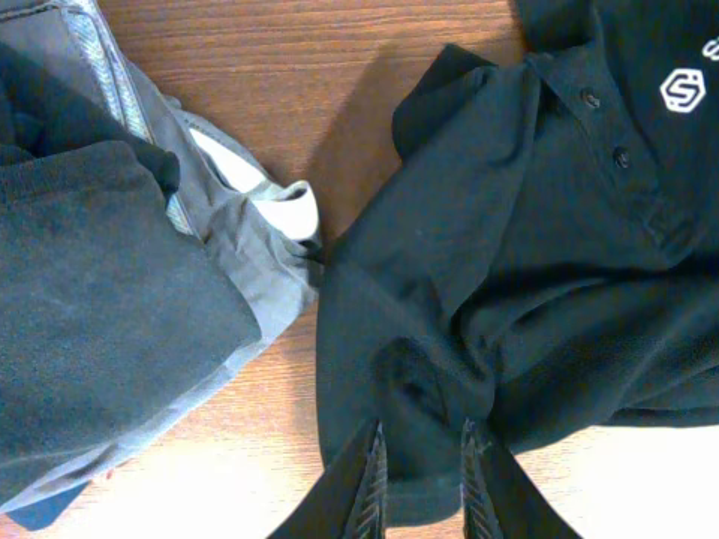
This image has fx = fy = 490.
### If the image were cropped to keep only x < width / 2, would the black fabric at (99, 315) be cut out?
No

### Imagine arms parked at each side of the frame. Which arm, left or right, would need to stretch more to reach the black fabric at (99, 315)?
Right

